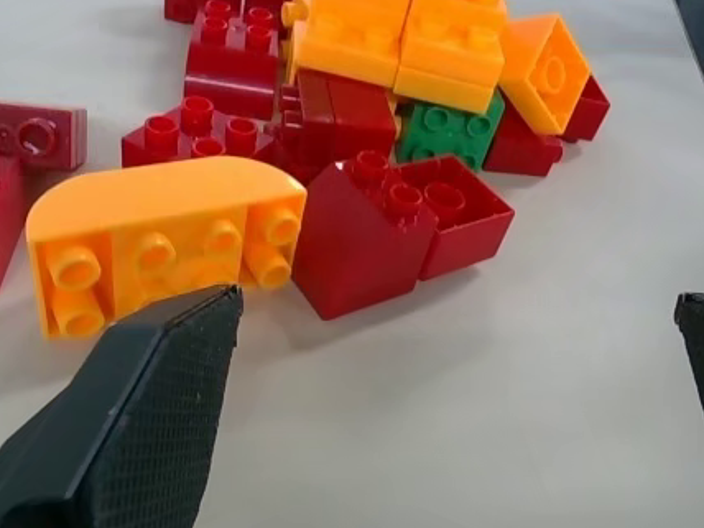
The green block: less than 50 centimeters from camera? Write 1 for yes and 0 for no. 1
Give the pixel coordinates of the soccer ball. I don't see any soccer ball in this image.
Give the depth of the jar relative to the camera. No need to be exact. I can't find the jar in this picture.
